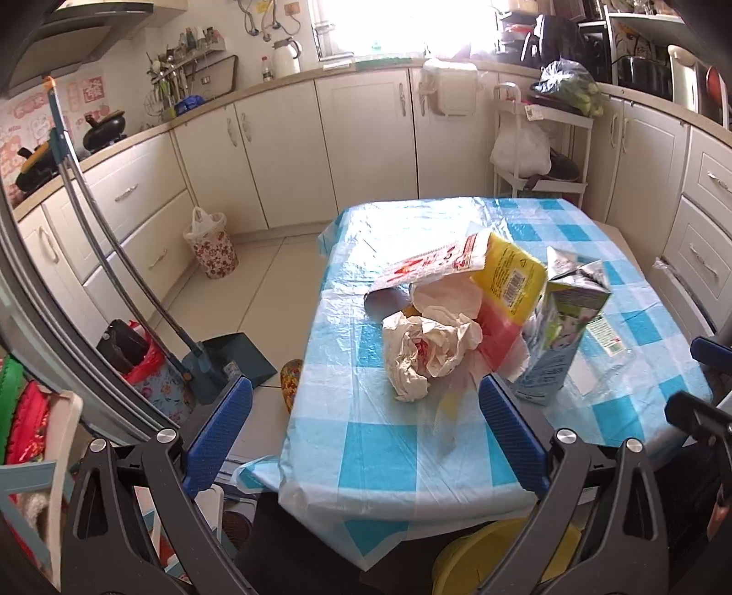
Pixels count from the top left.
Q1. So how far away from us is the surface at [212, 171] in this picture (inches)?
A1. 44.0 in

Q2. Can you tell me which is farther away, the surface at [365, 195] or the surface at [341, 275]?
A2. the surface at [365, 195]

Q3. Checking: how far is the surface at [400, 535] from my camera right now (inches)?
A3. 7.0 in

